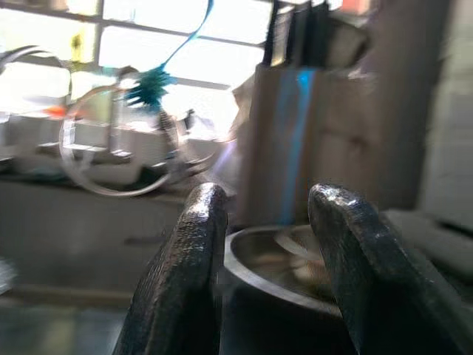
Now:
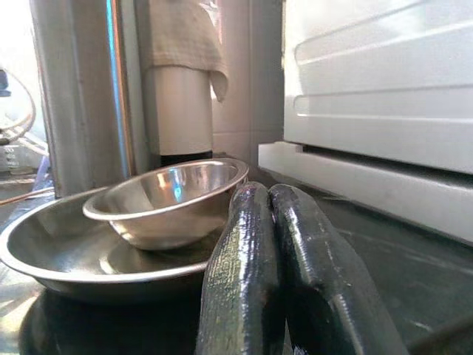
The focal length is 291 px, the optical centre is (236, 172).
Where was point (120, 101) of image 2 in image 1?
[299, 163]
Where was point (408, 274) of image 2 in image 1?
out of view
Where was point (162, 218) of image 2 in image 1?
hidden
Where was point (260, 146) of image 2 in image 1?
[389, 213]
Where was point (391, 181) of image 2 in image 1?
out of view
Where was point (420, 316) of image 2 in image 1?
out of view
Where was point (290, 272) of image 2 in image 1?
on the gripper
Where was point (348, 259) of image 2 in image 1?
on the gripper
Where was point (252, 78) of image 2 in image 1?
[387, 146]
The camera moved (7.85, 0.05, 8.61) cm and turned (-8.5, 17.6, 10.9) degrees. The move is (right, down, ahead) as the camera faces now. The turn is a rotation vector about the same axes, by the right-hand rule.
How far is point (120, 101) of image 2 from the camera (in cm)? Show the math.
Match in image 1: (299, 163)
Lens distortion: small
Without the rotation = (299, 163) rotated by (8.5, -17.6, -10.9) degrees = (202, 116)
Parallax in x = 202 - 120 = 82 px
Pixels from centre = 202 - 236 = -34 px
Depth = (focal length × move right - pixels from centre × move ahead) / parallax = (291 × 7.85 - (-34) × 8.61) / 82 = (2284.35 - (-292.74)) / 82 = 2577.09 / 82 = 31.4 cm
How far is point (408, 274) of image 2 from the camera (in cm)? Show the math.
Match in image 1: out of view, so can't triangulate
Depth ≈ 19.8 cm
